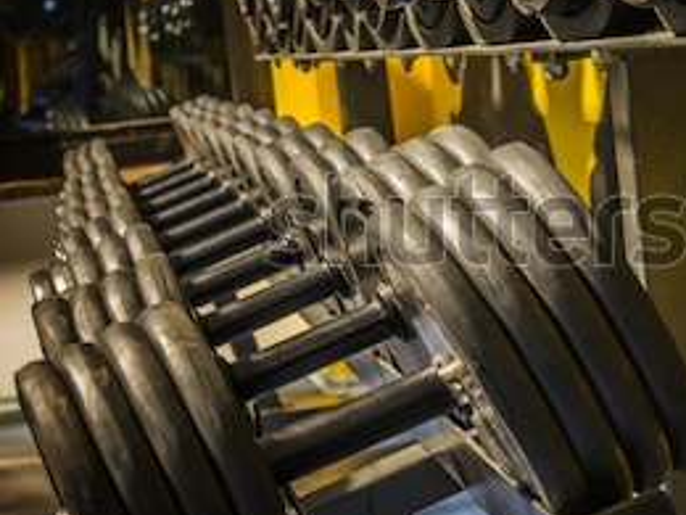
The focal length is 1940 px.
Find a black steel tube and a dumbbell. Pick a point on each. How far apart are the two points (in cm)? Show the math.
Black steel tube: at (354, 423), depth ≈ 120.7 cm
Dumbbell: at (251, 466), depth ≈ 111.7 cm
Offset across the image ≈ 5.1 cm
Depth offset = 120.7 - 111.7 = 9.0 cm
Straight-line distance = √(offset across the image² + depth offset²) = √(5.1² + 9.0²) = 10.3 cm
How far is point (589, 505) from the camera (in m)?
1.12
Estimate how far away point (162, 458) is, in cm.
111.0
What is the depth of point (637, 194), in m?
1.29
